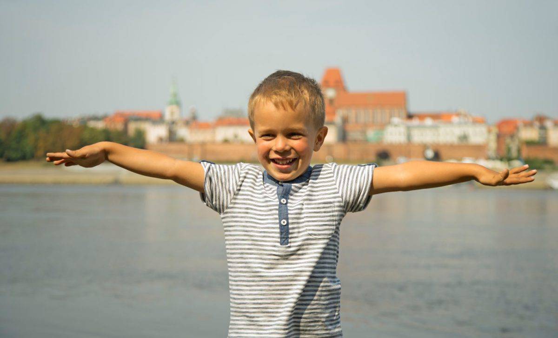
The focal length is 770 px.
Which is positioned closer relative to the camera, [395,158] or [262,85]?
[262,85]

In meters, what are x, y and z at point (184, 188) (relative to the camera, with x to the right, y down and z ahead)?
(-4.86, 1.00, 39.94)

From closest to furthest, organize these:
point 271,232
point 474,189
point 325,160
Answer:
point 271,232 → point 474,189 → point 325,160

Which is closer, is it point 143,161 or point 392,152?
point 143,161

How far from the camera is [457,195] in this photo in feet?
115

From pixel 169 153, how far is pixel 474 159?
2809cm

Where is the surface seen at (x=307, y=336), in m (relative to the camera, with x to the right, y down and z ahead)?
(0.06, 0.36, 1.67)

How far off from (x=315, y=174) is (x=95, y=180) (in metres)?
42.1

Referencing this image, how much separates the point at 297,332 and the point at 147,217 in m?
15.2

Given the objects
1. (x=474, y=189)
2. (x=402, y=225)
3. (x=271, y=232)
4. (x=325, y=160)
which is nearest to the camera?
(x=271, y=232)

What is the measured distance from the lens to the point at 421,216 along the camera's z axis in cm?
1992

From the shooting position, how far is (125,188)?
122 feet

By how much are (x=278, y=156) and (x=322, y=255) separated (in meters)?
0.23

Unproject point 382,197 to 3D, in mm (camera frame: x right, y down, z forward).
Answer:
(4505, 1245, 33719)

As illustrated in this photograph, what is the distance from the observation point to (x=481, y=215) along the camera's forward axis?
2047cm

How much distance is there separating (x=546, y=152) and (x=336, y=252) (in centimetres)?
7222

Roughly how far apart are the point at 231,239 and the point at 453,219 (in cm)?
1745

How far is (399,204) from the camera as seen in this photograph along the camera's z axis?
26.9 metres

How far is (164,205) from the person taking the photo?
73.5 feet

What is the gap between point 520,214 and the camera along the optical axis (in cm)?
2086

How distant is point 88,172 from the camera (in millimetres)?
47906

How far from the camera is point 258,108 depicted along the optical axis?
1657mm
